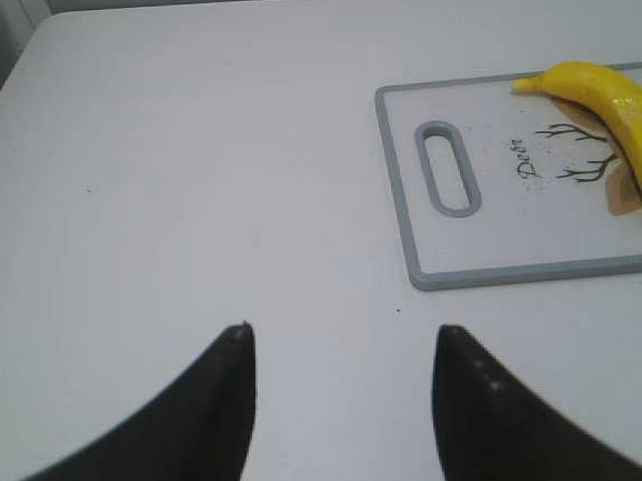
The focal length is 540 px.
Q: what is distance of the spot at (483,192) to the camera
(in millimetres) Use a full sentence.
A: From the lens, the spot at (483,192) is about 438 millimetres away.
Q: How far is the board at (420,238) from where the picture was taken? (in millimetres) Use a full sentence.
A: From where the picture was taken, the board at (420,238) is about 416 millimetres away.
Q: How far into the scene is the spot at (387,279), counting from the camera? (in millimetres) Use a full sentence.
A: The depth of the spot at (387,279) is 403 millimetres.
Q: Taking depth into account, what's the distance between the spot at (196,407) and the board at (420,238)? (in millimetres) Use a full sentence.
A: Going straight from the spot at (196,407) to the board at (420,238) covers 345 millimetres.
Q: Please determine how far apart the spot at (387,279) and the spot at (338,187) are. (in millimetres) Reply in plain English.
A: Straight-line distance, the spot at (387,279) to the spot at (338,187): 101 millimetres.
